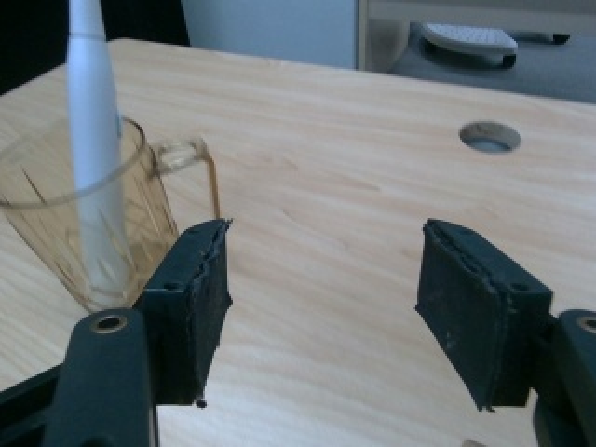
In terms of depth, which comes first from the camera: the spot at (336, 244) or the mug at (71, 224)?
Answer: mug at (71, 224)
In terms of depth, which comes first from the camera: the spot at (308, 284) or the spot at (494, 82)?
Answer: spot at (308, 284)
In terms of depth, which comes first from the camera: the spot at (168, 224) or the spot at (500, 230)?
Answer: spot at (168, 224)
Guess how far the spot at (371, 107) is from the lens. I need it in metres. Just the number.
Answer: 0.401
